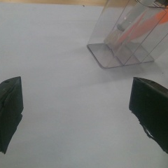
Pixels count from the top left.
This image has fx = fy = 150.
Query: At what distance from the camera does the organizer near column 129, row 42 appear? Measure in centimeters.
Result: 21.4
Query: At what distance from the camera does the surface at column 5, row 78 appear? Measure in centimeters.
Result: 17.3
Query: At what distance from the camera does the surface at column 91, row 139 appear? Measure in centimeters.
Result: 16.6
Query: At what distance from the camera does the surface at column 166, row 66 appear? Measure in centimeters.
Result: 31.5
